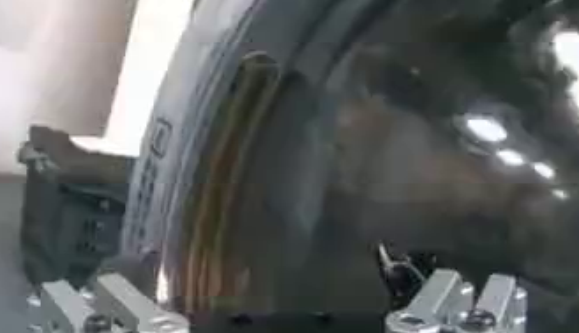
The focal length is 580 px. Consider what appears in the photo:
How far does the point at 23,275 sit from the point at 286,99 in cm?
163.1

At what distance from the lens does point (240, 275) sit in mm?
370

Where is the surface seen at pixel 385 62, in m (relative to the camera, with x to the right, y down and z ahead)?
(0.059, -0.064, 0.357)

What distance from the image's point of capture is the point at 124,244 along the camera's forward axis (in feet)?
1.188

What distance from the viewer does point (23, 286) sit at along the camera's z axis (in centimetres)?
164.2

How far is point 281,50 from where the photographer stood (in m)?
0.325

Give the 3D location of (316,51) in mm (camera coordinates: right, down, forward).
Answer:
(16, -68, 337)

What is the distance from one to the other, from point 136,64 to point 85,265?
80.7 centimetres

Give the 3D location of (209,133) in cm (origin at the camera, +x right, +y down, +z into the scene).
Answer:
(-4.7, -1.9, 32.8)

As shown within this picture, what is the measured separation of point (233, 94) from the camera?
12.79 inches

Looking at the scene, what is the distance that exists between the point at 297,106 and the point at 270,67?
35 mm

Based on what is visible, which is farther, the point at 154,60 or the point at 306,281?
the point at 154,60

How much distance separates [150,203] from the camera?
1.131 feet

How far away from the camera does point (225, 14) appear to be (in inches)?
12.35

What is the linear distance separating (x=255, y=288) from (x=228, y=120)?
11.5 centimetres

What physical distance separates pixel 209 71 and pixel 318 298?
170 millimetres

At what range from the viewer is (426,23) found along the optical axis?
34.7 centimetres

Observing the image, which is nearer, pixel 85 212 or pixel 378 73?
pixel 378 73

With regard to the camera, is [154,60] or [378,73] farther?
[154,60]

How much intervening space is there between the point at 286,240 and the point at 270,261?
1.7cm

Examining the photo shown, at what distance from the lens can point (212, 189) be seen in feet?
1.125
